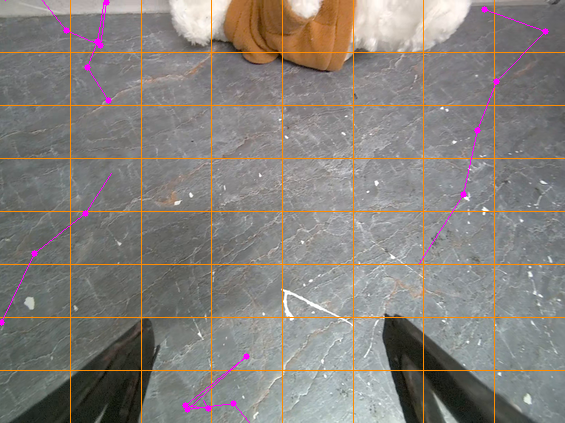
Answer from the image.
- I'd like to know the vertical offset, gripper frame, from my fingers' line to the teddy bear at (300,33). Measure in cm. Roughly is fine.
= up 12
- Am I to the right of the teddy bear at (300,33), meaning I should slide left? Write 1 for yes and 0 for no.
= 0
